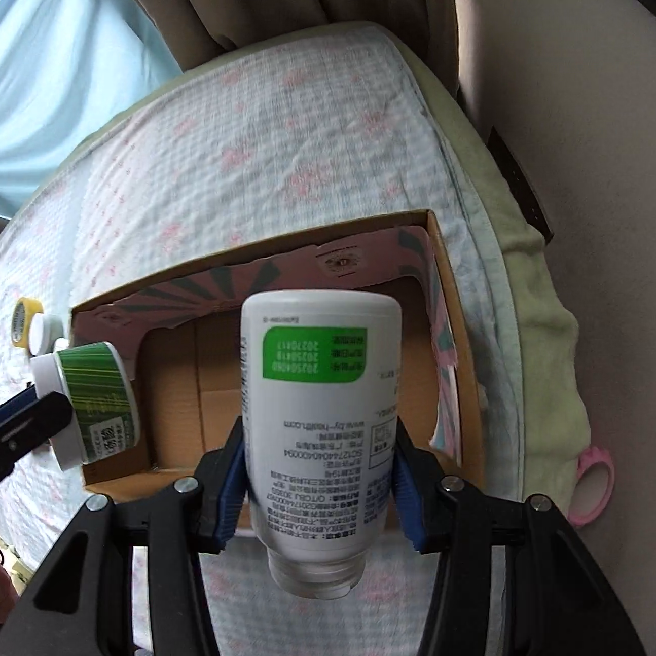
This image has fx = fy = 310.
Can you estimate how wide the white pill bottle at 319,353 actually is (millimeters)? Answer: 42 millimeters.
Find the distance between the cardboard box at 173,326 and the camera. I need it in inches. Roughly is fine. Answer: 12 inches.
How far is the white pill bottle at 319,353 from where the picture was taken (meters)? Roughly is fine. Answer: 0.07 meters.
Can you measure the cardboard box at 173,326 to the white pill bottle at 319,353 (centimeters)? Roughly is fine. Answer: 26 centimeters.
